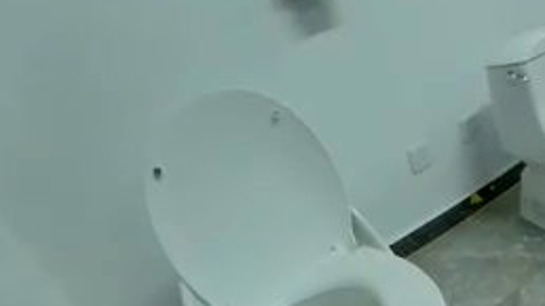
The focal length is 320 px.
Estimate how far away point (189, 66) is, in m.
0.807
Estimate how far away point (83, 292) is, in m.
0.899
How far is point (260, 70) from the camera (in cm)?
85.3
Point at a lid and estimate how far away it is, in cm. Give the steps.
Location: (248, 195)
Edge pixels: (193, 104), (287, 276)
Span in the image = √((287 - 193)² + (276 - 104)²) = 196 px
True span ≈ 38.7 cm
Depth = focal length · true span / span in the image = 320 · 38.7 / 196 = 63.2 cm
